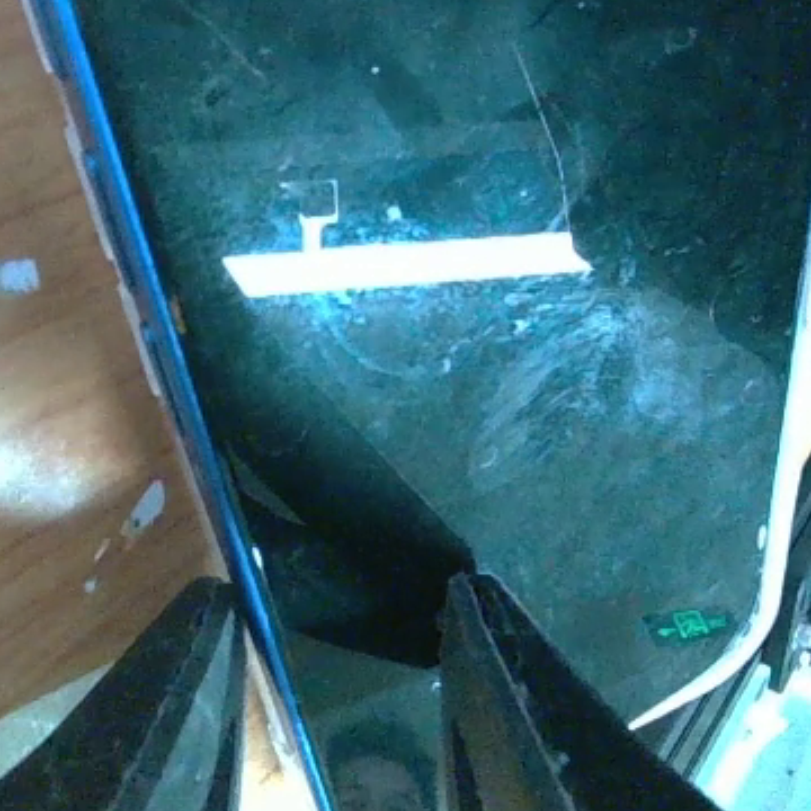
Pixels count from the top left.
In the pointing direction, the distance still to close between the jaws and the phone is 1.0 centimetres.
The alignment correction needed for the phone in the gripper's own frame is 1.0 centimetres right and 5.8 centimetres up.
